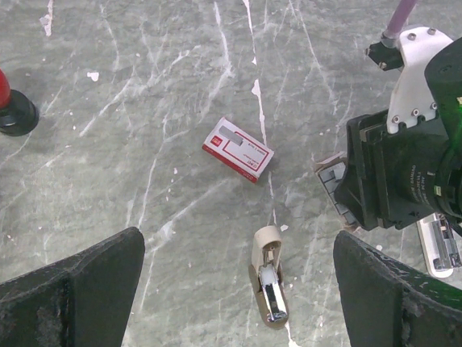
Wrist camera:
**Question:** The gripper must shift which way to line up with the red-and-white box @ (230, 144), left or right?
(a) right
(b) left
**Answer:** b

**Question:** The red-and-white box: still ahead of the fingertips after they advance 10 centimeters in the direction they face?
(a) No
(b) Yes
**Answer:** b

